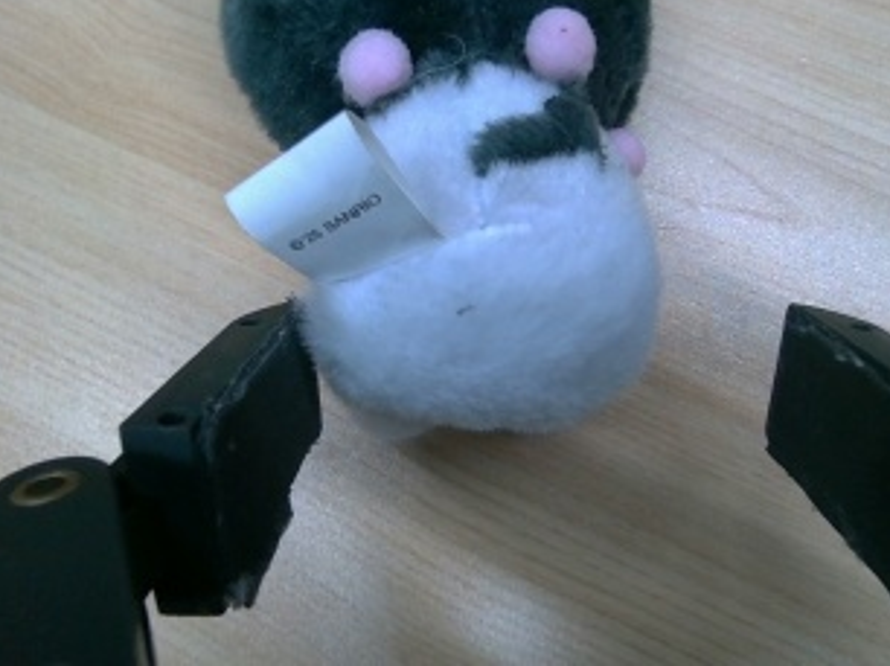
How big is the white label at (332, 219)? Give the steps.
Actual span ≈ 1.6 cm
Edges: (288, 151), (365, 268)
Span in pixels = √((365 − 288)² + (268 − 151)²) = 140 px
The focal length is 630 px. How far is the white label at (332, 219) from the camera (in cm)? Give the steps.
Depth = focal length × actual span / span in pixels = 630 × 1.6 / 140 = 7.2 cm
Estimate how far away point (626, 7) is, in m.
0.100
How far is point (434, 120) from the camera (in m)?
0.082
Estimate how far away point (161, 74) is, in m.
0.143
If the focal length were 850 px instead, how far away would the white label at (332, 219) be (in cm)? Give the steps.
Depth = focal length × actual span / span in pixels = 850 × 1.6 / 140 = 9.7 cm
